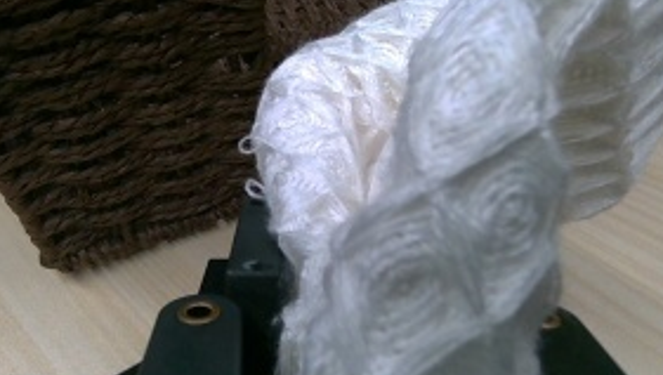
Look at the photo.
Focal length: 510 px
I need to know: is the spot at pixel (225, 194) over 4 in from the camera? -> yep
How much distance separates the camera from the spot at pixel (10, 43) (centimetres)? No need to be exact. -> 12 cm from the camera.
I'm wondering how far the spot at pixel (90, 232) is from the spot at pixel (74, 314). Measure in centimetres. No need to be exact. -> I'd say 3 cm.
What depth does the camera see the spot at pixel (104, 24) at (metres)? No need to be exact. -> Looks like 0.13 m.
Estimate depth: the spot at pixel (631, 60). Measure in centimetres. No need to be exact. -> About 7 cm.
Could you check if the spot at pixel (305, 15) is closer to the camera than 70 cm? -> yep
